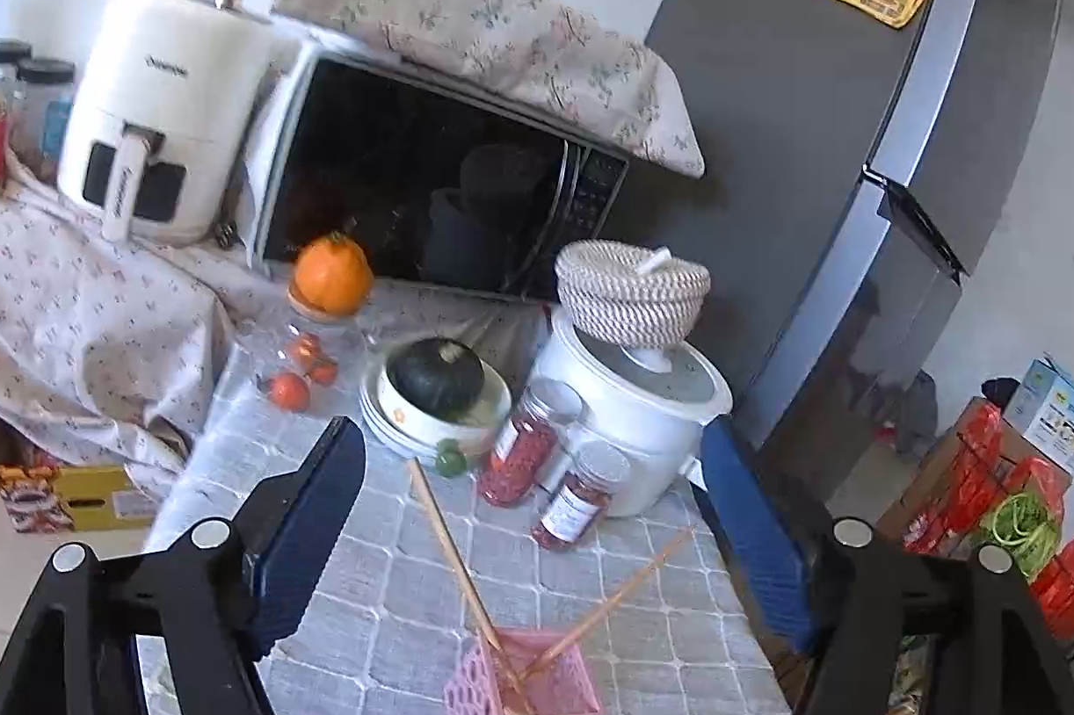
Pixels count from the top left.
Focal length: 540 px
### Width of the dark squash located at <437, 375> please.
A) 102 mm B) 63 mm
A

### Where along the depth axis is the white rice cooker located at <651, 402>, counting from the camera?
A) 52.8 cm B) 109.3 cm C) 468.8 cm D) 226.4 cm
A

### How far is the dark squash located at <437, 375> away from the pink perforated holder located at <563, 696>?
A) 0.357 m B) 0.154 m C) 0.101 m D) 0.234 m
A

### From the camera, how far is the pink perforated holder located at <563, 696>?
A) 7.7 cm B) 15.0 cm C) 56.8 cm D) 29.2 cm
D

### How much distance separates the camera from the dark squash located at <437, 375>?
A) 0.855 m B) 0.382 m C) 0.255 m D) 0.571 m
D

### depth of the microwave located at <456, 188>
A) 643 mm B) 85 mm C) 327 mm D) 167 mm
A

